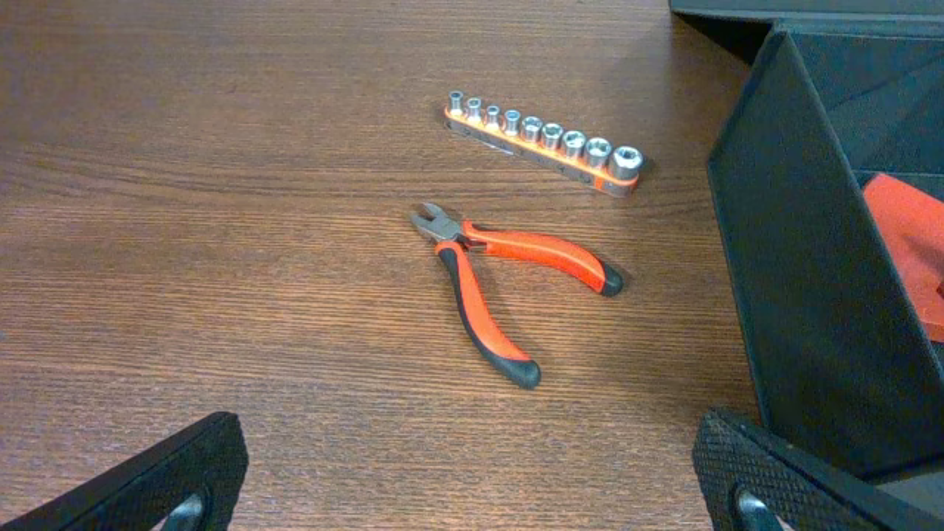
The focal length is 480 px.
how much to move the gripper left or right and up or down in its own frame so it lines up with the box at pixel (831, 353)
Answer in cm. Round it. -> 12cm to the right, then 2cm down
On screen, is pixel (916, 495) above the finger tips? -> no
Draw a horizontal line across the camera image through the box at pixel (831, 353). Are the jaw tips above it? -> no
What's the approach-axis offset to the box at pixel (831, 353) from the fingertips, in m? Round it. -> 0.06m
